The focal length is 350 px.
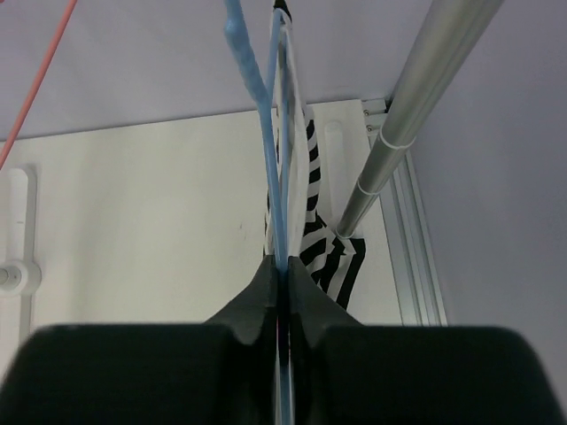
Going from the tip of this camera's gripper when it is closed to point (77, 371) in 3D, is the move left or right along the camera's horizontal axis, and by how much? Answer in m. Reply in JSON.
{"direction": "left", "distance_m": 0.017}

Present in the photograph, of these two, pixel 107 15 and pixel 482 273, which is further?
pixel 482 273

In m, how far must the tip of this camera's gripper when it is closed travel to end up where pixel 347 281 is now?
0.384

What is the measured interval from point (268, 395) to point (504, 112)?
1.327 feet

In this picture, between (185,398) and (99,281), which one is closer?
(185,398)

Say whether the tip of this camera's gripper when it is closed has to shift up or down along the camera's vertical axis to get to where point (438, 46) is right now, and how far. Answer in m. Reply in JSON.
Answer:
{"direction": "up", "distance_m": 0.089}

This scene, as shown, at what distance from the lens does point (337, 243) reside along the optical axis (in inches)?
20.52

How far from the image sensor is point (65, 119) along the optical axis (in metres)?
0.570

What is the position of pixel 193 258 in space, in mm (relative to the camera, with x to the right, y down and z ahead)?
(-147, 66, 545)

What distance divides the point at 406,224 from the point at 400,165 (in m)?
0.108

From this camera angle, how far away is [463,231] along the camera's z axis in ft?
1.546

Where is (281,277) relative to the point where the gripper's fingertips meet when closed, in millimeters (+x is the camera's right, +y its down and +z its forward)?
(0, 1, -35)

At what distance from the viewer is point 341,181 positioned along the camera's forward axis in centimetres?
55.5

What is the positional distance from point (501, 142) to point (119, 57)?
18.76 inches

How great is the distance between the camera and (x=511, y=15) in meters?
0.335

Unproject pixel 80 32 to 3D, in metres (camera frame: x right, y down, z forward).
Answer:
(-0.244, -0.217, 0.404)

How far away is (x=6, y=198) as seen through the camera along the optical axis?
0.578m

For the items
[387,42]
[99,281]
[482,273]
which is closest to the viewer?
[482,273]

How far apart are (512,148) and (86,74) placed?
1.765 ft

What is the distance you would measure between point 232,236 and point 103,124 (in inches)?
12.04

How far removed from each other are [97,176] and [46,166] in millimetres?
95

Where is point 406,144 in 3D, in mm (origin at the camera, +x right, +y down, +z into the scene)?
(71, -42, 205)

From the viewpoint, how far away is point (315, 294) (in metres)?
0.097

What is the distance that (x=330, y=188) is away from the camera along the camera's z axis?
0.554m

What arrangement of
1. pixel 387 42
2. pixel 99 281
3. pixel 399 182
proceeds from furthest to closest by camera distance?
pixel 399 182 > pixel 99 281 > pixel 387 42

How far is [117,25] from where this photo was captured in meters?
0.401
